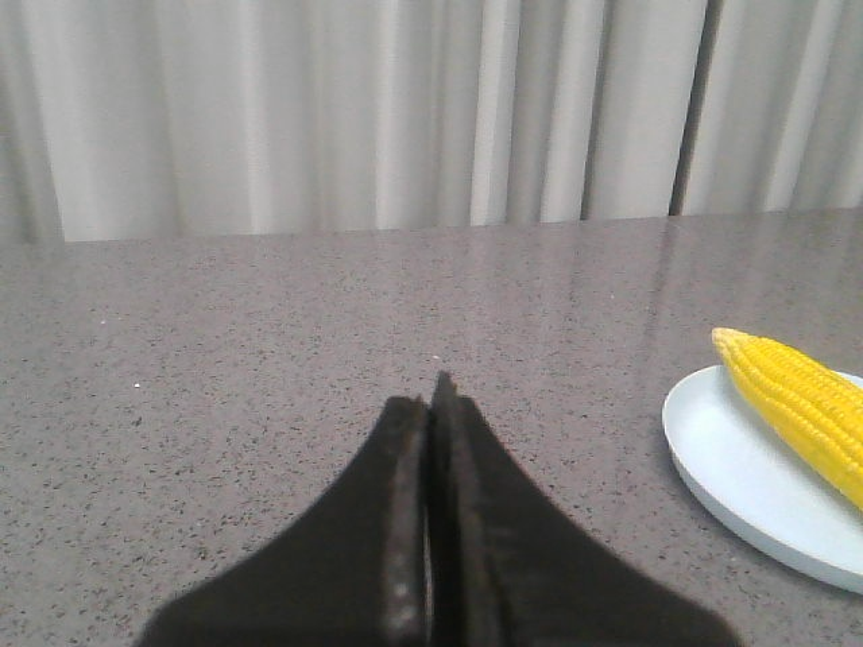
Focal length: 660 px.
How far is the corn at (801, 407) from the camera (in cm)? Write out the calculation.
Physical size ≈ 4.9 cm
Endpoints: (777, 432), (837, 372)
Size in pixels = √((837 - 777)² + (432 - 372)²) = 85 px
Depth = focal length · physical size / size in pixels = 660 · 4.9 / 85 = 38.0 cm
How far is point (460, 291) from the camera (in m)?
0.584
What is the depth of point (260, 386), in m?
0.438
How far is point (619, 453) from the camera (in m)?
0.383
